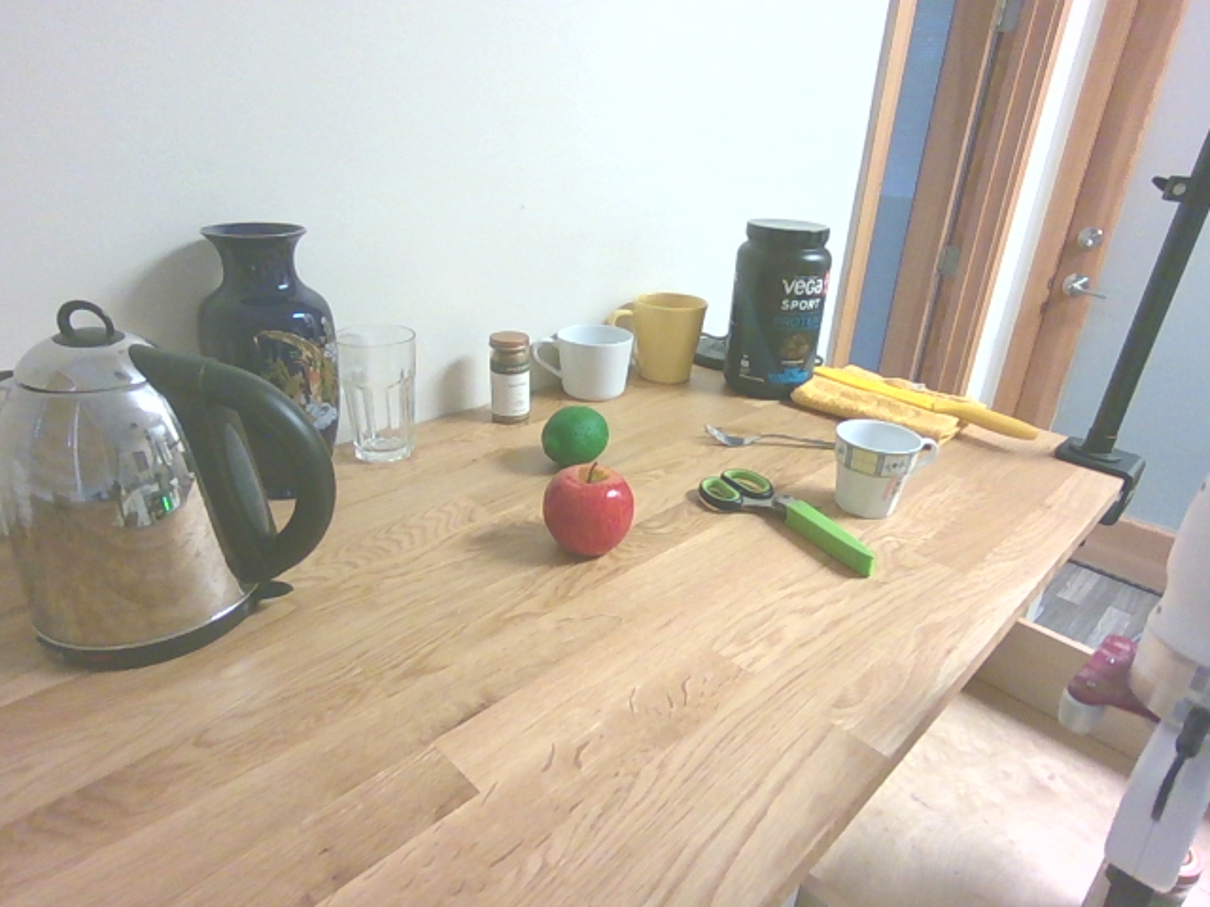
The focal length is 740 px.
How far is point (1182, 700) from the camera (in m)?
0.451
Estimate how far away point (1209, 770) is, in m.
0.430
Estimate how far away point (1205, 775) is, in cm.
42.5
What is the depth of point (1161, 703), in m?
0.463
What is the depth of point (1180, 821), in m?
0.418
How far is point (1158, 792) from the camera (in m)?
0.418
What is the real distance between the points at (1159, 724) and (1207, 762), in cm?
3.6
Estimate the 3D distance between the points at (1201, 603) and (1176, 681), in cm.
5.3
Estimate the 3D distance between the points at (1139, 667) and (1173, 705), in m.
0.031
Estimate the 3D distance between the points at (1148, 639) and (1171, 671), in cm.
2.5
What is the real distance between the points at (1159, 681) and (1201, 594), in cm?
6.6
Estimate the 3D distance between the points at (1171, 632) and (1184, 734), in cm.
6.0
